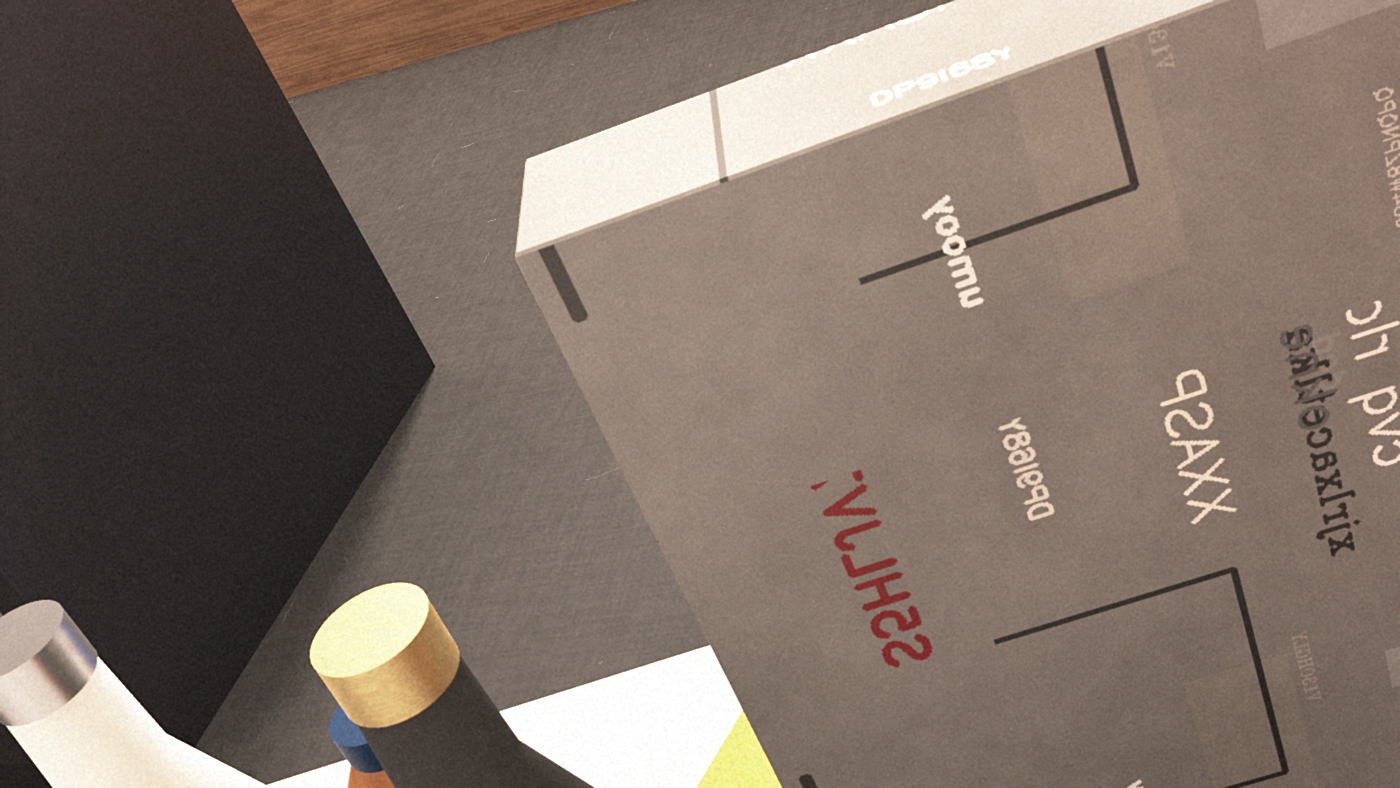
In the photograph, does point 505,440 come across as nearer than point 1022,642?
No

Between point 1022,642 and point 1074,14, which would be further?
point 1022,642

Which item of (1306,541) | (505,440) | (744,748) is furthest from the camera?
(505,440)

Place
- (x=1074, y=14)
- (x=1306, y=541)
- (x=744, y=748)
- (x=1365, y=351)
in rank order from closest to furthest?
(x=1074, y=14) → (x=1365, y=351) → (x=1306, y=541) → (x=744, y=748)

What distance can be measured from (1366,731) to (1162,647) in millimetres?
71

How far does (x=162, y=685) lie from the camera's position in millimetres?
758

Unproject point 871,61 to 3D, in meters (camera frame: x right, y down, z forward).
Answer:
(0.039, -0.076, 0.380)

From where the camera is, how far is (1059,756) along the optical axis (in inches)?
18.09

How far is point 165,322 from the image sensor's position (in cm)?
78.9

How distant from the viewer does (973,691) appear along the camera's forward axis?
445 mm

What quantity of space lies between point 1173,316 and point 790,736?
0.16 m

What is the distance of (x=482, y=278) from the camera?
106.1 centimetres

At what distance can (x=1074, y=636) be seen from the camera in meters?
0.43

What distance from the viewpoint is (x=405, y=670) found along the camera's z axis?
37.5 cm

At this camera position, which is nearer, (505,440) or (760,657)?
(760,657)

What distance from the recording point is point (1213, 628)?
0.44m

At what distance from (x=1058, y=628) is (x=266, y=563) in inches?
19.93

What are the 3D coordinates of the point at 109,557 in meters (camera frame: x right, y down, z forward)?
(-0.264, 0.073, 0.739)

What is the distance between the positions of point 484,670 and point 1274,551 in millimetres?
407

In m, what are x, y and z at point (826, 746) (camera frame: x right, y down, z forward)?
(0.035, 0.097, 0.454)

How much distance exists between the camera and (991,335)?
384 millimetres

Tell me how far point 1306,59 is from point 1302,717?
0.20m

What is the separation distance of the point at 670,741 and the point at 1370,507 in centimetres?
32.1
